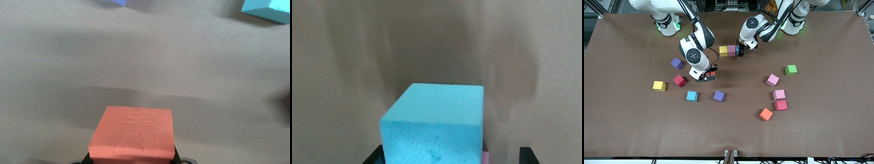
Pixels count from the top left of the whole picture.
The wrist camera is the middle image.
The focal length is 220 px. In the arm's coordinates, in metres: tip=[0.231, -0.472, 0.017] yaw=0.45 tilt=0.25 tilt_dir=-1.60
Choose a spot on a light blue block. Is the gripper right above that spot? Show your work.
Light blue block: pixel (435, 146)
Spot straight below the gripper: (455, 158)
Error right in the picture ≈ -0.004 m
Error up in the picture ≈ 0.034 m
Picture right, in the arm's axes = (cos(yaw), sin(yaw)) = (cos(0.45), sin(0.45)) = (0.900, 0.435)
Picture up, in the arm's axes = (-sin(yaw), cos(yaw)) = (-0.435, 0.900)
Move = error right × picture right + error up × picture up = -0.004 × (0.900, 0.435) + 0.034 × (-0.435, 0.900) = (-0.018, 0.029) m
Goal = tip + move = (0.231, -0.472) + (-0.018, 0.029) = (0.213, -0.443) m
Distance to move = √((-0.018)² + 0.029²) = 0.034 m
Lined up (within 0.02 m)? 0.034 ≥ 0.02, so no
